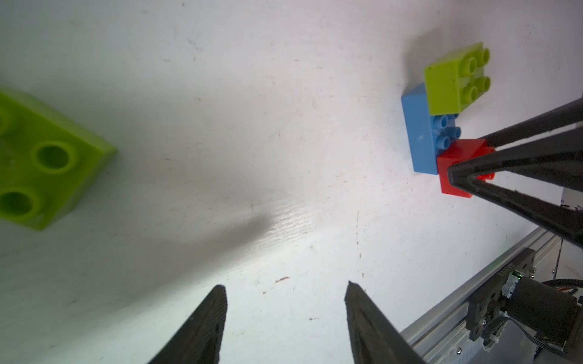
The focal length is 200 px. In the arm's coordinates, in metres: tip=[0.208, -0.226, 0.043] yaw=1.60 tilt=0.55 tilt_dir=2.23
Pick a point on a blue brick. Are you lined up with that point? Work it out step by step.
Blue brick: pixel (432, 132)
Going straight down, the gripper lands at: (263, 258)
Gap right in the picture ~ 0.124 m
Gap up in the picture ~ 0.073 m
Picture right, in the arm's axes = (cos(yaw), sin(yaw)) = (cos(1.60), sin(1.60)) = (-0.029, 1.000)
Picture up, in the arm's axes = (-sin(yaw), cos(yaw)) = (-1.000, -0.029)
Move = gap right * picture right + gap up * picture up = 0.124 * (-0.029, 1.000) + 0.073 * (-1.000, -0.029) = (-0.077, 0.122) m
Goal = tip + move = (0.208, -0.226) + (-0.077, 0.122) = (0.131, -0.104) m
Length of the move = sqrt((-0.077)**2 + 0.122**2) = 0.144 m
Lined up (within 0.02 m)? 0.144 >= 0.02, so no
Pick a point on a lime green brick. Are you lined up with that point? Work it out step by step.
Lime green brick: pixel (456, 82)
Going straight down, the gripper lands at: (263, 258)
Gap right in the picture ~ 0.113 m
Gap up in the picture ~ 0.100 m
Picture right, in the arm's axes = (cos(yaw), sin(yaw)) = (cos(1.60), sin(1.60)) = (-0.029, 1.000)
Picture up, in the arm's axes = (-sin(yaw), cos(yaw)) = (-1.000, -0.029)
Move = gap right * picture right + gap up * picture up = 0.113 * (-0.029, 1.000) + 0.100 * (-1.000, -0.029) = (-0.103, 0.110) m
Goal = tip + move = (0.208, -0.226) + (-0.103, 0.110) = (0.105, -0.116) m
Length of the move = sqrt((-0.103)**2 + 0.110**2) = 0.151 m
Lined up (within 0.02 m)? 0.151 >= 0.02, so no
